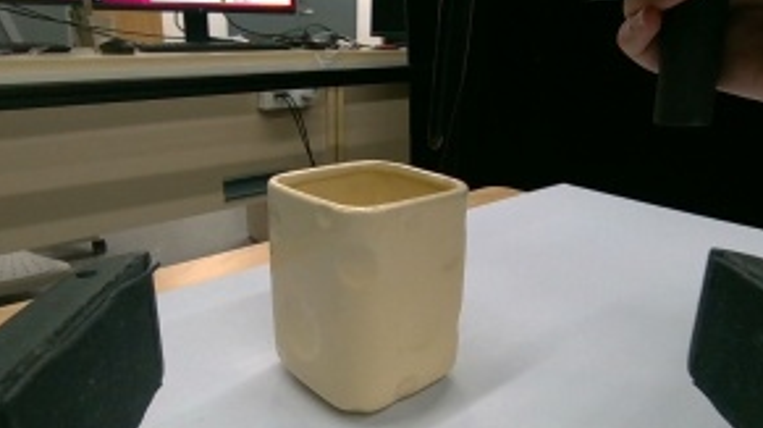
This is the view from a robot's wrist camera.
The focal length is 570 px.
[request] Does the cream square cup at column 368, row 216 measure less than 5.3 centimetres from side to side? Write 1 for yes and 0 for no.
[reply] 0
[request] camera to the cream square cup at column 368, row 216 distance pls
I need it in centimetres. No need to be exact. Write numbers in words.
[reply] Twenty-four centimetres
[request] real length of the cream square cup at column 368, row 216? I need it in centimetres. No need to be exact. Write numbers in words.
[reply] Fourteen centimetres
